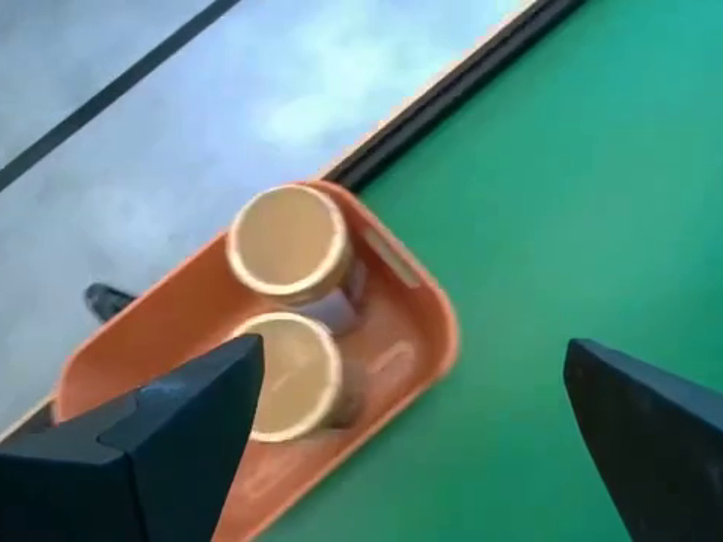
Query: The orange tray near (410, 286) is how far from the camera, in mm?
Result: It's about 286 mm away.
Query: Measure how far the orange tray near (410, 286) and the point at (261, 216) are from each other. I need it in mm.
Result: Best guess: 95 mm.
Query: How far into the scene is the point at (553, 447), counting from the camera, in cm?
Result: About 29.6 cm.
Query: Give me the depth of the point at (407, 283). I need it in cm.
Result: I'd say 28.6 cm.
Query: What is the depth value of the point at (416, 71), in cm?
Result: The depth is 138.6 cm.
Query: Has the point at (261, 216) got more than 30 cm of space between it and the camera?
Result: No.
